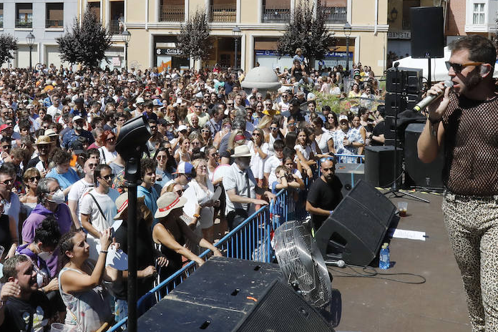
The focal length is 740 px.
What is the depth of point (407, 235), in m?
7.79
